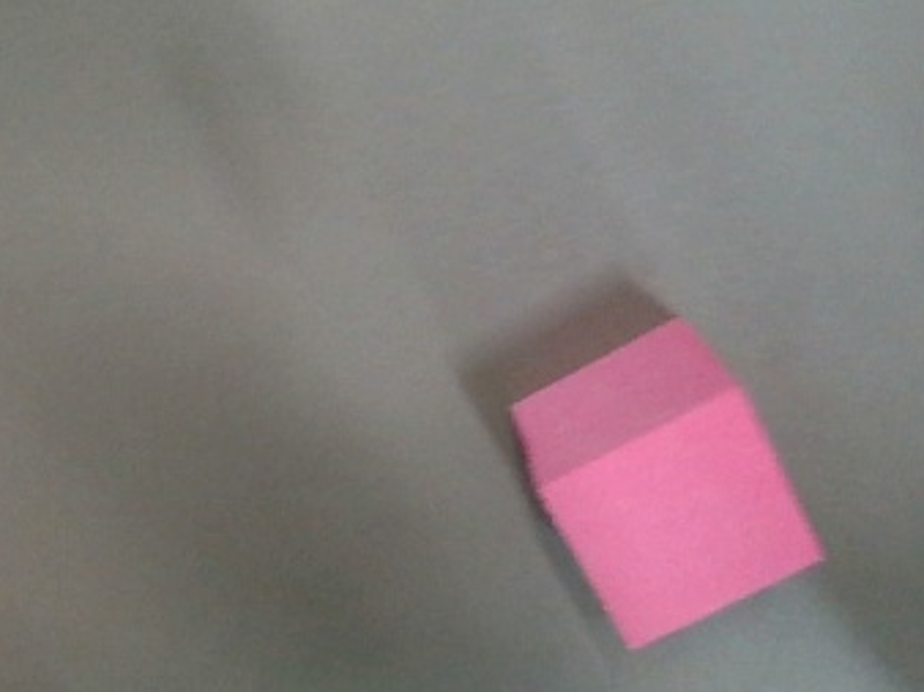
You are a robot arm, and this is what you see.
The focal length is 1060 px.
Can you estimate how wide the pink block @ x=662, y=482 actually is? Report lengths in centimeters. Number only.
5.9
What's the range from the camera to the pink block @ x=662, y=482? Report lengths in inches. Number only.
11.1
